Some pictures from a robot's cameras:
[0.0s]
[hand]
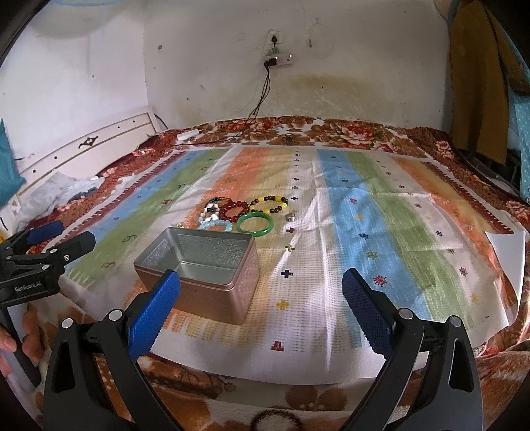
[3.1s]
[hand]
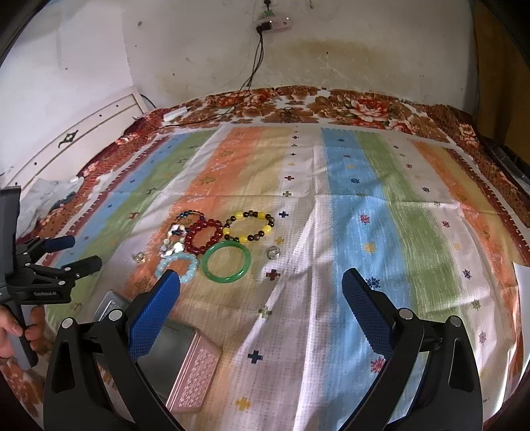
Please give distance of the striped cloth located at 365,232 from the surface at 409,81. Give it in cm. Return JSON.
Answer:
{"estimate_cm": 98.5}
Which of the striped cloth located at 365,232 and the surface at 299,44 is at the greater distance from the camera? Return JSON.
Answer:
{"estimate": "surface at 299,44"}
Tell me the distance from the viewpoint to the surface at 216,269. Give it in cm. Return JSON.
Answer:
{"estimate_cm": 28.3}
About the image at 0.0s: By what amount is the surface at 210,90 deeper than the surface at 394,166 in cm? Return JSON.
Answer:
{"estimate_cm": 44.6}
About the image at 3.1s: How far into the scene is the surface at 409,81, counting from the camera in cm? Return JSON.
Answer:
{"estimate_cm": 65.7}
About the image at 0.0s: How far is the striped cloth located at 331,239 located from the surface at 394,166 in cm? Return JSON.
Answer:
{"estimate_cm": 55.2}
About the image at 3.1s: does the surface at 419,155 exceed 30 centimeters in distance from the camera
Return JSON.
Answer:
{"estimate": true}
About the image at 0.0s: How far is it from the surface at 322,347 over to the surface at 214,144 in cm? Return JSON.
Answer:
{"estimate_cm": 101.2}
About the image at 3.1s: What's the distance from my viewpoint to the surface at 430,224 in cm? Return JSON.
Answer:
{"estimate_cm": 28.7}
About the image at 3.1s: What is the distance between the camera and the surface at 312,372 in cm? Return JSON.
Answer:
{"estimate_cm": 16.2}
